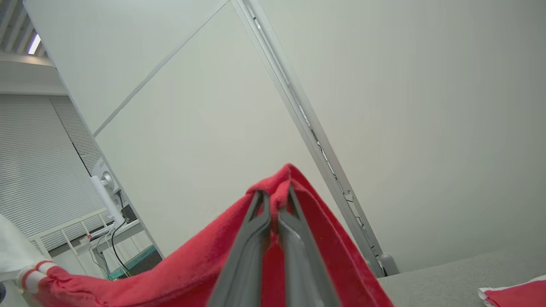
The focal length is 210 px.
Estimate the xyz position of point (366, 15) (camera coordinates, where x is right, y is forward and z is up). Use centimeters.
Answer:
(26.2, 57.0, 42.9)

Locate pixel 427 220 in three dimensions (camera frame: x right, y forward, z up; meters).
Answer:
(0.486, 0.644, -0.156)

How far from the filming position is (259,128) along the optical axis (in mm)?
751

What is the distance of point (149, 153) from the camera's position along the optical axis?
954 millimetres

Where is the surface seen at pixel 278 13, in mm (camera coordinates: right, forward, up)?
(21, 649, 492)

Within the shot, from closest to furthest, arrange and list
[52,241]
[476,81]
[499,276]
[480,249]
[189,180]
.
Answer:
[499,276], [476,81], [480,249], [189,180], [52,241]

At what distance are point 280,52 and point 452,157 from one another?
1.958 feet

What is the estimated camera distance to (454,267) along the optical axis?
39.2 cm

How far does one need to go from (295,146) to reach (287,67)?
259 millimetres

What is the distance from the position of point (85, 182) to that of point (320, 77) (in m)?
2.916

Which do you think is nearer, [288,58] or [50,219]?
[288,58]

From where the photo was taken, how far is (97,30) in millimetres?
840

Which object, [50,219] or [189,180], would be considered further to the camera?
[50,219]

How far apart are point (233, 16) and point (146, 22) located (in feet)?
1.154

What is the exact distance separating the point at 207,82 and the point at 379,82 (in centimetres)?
57.1

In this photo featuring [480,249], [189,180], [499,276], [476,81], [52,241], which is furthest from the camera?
[52,241]

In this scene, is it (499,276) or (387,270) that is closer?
(499,276)

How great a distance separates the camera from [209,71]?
0.747 meters

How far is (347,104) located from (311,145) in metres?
0.169

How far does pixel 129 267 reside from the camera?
1476 mm

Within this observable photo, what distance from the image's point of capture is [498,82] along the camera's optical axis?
49.8 centimetres

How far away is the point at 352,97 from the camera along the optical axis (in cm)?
63.8

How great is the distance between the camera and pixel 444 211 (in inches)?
24.43
